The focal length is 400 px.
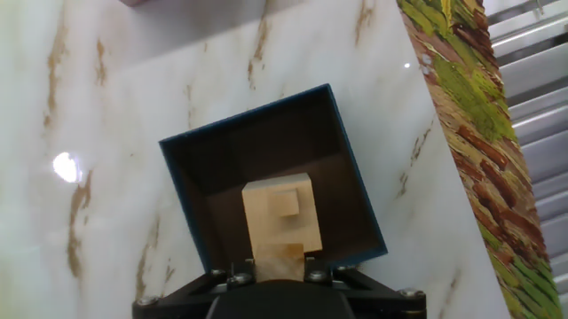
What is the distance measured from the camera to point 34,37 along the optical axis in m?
0.389

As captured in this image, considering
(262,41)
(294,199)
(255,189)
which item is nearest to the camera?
(294,199)

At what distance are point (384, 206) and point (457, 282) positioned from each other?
0.104 metres

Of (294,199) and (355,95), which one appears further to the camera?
(355,95)

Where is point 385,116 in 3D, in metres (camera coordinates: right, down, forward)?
(0.096, -0.038, 0.387)

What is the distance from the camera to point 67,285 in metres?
0.404

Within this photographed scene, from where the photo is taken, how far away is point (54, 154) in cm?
39.6

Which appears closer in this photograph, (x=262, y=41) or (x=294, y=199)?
(x=294, y=199)

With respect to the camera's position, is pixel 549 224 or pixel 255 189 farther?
pixel 549 224

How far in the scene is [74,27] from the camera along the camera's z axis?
388 mm

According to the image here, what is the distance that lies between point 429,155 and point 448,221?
0.067 meters

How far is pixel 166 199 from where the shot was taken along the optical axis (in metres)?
0.397

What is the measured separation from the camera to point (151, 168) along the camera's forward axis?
39.5cm

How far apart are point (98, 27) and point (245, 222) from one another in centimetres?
23.6

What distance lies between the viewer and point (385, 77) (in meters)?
0.385

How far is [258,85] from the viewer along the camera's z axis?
1.274 feet

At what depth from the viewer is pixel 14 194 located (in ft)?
1.308

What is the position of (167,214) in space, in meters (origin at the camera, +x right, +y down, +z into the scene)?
(-0.118, 0.059, 0.398)

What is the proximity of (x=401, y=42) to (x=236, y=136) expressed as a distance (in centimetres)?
18.1

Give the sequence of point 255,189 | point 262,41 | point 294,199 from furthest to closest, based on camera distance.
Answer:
point 262,41, point 255,189, point 294,199

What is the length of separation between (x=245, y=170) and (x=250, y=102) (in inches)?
2.63

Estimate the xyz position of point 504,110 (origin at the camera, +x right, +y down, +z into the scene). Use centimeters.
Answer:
(20.9, -4.4, 38.6)

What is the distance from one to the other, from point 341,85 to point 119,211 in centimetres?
25.1
